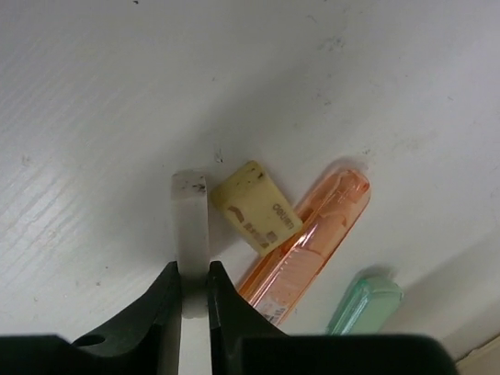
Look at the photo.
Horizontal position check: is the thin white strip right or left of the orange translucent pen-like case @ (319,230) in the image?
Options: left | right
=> left
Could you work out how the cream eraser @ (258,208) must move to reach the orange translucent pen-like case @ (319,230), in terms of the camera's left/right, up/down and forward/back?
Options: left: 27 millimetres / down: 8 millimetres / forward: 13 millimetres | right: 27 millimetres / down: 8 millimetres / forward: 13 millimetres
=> right: 27 millimetres / down: 8 millimetres / forward: 13 millimetres
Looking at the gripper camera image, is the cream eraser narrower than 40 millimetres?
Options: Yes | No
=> Yes
